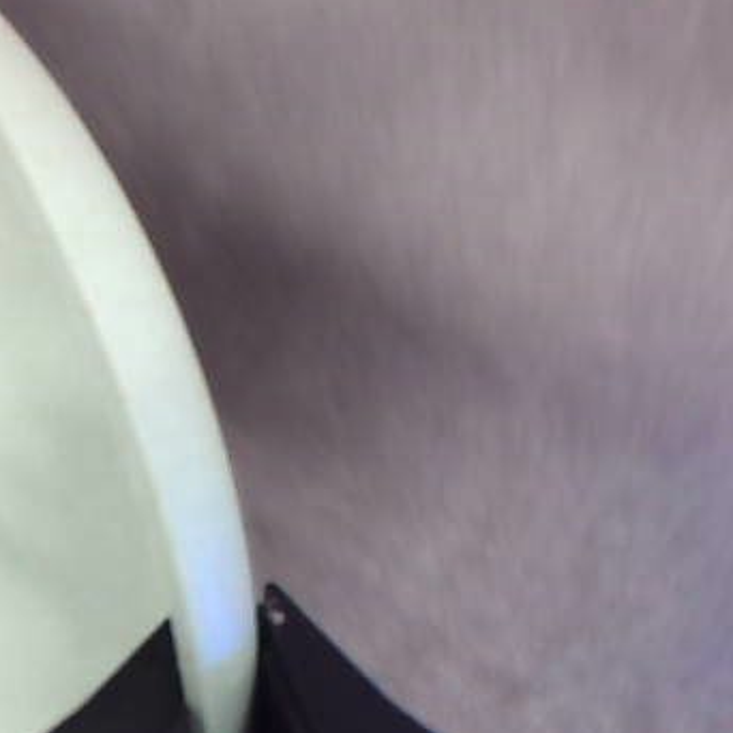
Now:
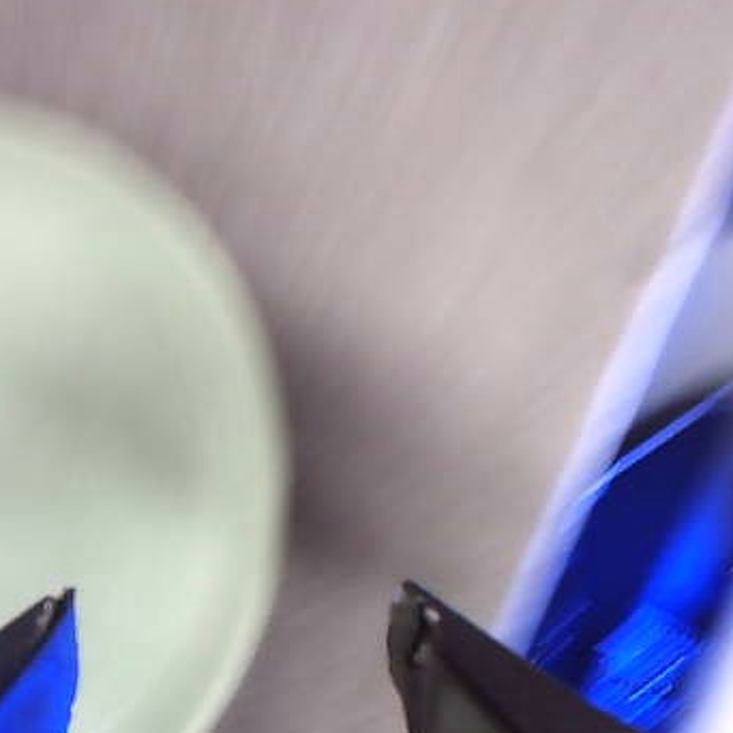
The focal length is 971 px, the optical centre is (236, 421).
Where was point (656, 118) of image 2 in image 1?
out of view
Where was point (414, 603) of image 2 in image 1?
on the gripper
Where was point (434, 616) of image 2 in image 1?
on the gripper
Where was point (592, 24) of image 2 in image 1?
out of view
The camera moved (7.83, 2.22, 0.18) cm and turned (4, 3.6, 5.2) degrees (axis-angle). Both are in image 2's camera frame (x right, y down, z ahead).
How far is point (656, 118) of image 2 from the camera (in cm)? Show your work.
Match in image 1: out of view, so can't triangulate
Estimated depth ≈ 23.7 cm
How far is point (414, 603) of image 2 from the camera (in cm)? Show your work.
Match in image 1: it moves with the camera, so can't triangulate
Estimated depth ≈ 12.4 cm
